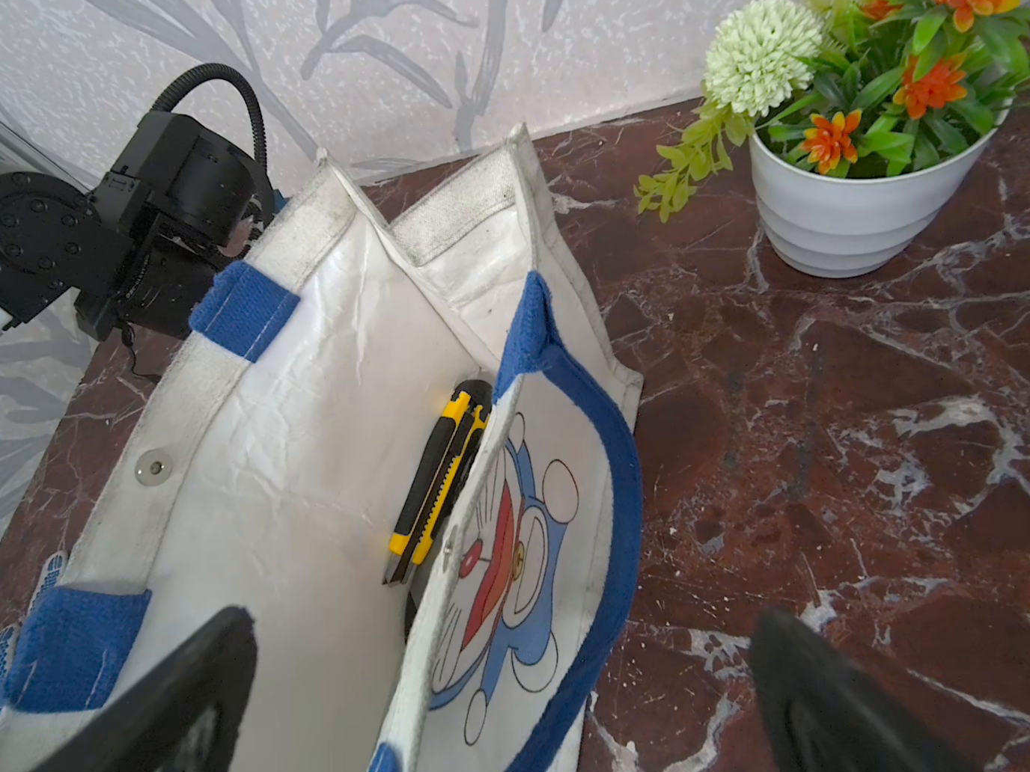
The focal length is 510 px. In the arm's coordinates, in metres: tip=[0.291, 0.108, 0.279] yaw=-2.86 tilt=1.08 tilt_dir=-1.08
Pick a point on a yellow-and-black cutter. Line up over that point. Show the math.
Yellow-and-black cutter: pixel (452, 443)
Going straight down, the gripper lands at: (663, 674)
Offset right in the image: about -0.130 m
Offset up in the image: about 0.143 m
Image right, in the arm's axes = (cos(yaw), sin(yaw)) = (cos(-2.86), sin(-2.86)) = (-0.961, -0.278)
Image up, in the arm's axes = (-sin(yaw), cos(yaw)) = (0.278, -0.961)
Move = offset right * image right + offset up * image up = -0.130 * (-0.961, -0.278) + 0.143 * (0.278, -0.961) = (0.165, -0.101) m
Target = tip + move = (0.291, 0.108) + (0.165, -0.101) = (0.456, 0.007) m
Distance to move = sqrt(0.165^2 + (-0.101)^2) = 0.193 m
Lined up to begin with (within 0.02 m)? 0.193 >= 0.02, so no
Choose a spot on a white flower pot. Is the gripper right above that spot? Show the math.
White flower pot: pixel (837, 224)
Going straight down, the gripper lands at: (663, 674)
Offset right in the image: about 0.152 m
Offset up in the image: about 0.222 m
Image right, in the arm's axes = (cos(yaw), sin(yaw)) = (cos(-2.86), sin(-2.86)) = (-0.961, -0.278)
Image up, in the arm's axes = (-sin(yaw), cos(yaw)) = (0.278, -0.961)
Move = offset right * image right + offset up * image up = 0.152 * (-0.961, -0.278) + 0.222 * (0.278, -0.961) = (-0.084, -0.256) m
Target = tip + move = (0.291, 0.108) + (-0.084, -0.256) = (0.207, -0.148) m
Distance to move = sqrt((-0.084)^2 + (-0.256)^2) = 0.269 m
Lined up (within 0.02 m)? 0.269 >= 0.02, so no
